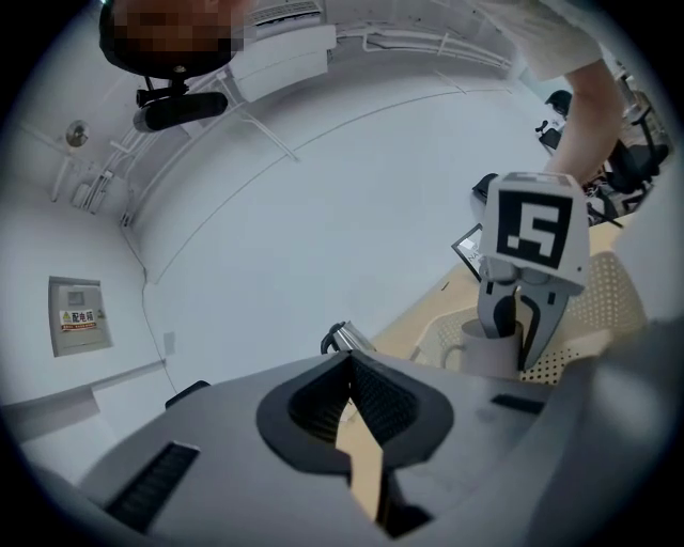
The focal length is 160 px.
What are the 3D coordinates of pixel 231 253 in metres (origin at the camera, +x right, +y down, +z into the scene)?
(-0.787, -0.128, 1.003)

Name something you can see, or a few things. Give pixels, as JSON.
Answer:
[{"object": "cup", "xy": [481, 348]}]

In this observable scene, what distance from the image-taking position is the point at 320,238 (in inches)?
39.17

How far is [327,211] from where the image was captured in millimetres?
1006

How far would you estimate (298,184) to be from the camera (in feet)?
3.364

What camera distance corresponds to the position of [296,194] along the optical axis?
1.020 meters

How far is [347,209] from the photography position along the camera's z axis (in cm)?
100.3

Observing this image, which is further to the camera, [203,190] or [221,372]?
[203,190]

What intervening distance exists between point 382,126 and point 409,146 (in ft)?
0.983

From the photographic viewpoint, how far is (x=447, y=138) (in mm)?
1032

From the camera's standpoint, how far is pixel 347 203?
3.303 ft

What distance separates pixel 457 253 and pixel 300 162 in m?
1.162

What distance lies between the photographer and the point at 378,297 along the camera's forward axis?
3.138ft

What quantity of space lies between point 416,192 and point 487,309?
110.0 centimetres

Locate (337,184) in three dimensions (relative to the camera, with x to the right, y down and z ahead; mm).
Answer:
(-40, -597, 1018)

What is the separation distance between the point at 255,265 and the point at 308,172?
74.4 centimetres
